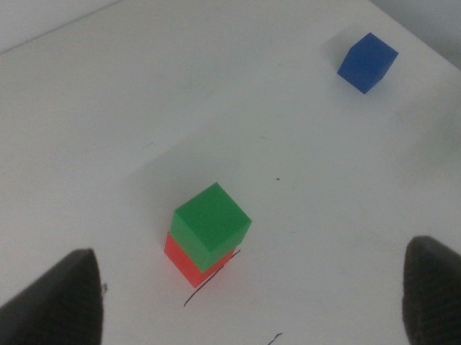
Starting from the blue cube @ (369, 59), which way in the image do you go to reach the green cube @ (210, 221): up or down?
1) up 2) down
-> 2)
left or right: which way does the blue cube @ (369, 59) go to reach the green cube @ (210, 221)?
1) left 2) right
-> 1)
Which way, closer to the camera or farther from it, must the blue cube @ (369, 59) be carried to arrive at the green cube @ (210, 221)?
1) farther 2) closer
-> 2)
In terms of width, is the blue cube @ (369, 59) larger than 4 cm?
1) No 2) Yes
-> 2)
